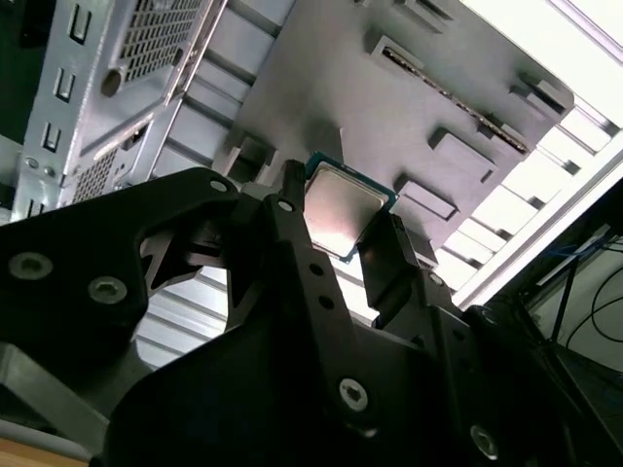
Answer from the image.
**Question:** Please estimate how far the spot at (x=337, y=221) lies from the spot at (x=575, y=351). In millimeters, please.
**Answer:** 1724

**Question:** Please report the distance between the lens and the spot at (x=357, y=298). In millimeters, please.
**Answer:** 408

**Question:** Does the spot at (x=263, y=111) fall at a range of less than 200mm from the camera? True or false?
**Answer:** False.

